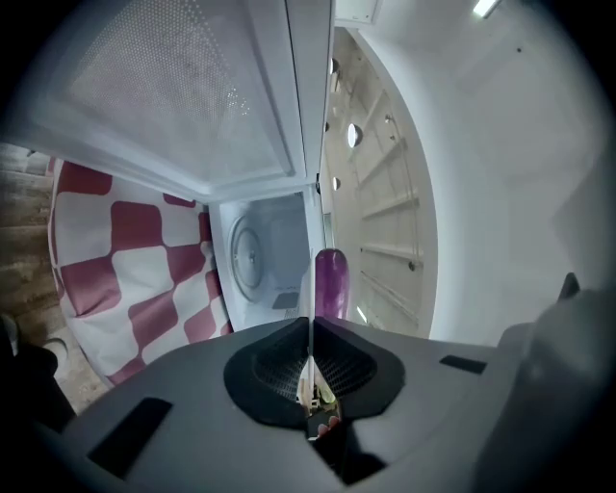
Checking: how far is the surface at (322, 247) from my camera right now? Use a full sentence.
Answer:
The distance between the camera and the surface at (322, 247) comes out to 0.265 metres.
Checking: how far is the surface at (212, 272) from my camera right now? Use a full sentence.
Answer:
The distance between the camera and the surface at (212, 272) comes out to 0.273 metres.
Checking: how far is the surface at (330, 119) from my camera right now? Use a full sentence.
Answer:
The distance between the camera and the surface at (330, 119) comes out to 4.331 metres.
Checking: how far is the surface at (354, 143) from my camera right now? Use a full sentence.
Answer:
The distance between the camera and the surface at (354, 143) comes out to 2.492 metres.
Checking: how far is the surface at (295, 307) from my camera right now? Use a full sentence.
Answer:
The distance between the camera and the surface at (295, 307) comes out to 0.359 metres.
